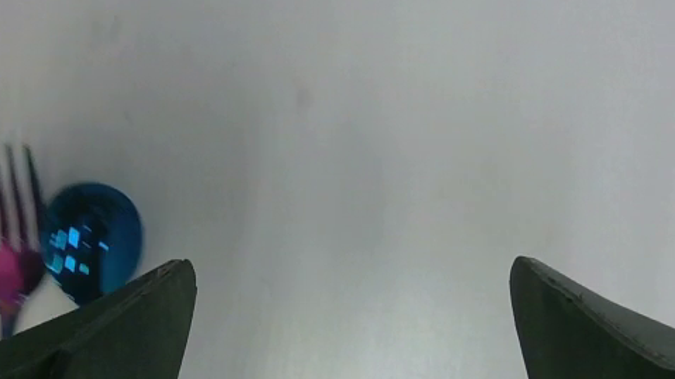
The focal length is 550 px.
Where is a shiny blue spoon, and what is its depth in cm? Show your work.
Location: (93, 226)
Opposite edges: (44, 260), (138, 217)
Size in pixels = sqrt((138 - 44)^2 + (260 - 217)^2) = 103 px
True size: about 3.8 cm
Distance from the camera = focal length * true size / size in pixels = 550 * 3.8 / 103 = 20.3 cm
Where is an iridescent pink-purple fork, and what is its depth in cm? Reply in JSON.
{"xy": [11, 271], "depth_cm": 22.3}
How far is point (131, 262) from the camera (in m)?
0.23
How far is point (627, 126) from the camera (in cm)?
30.9
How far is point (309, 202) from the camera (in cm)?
25.8
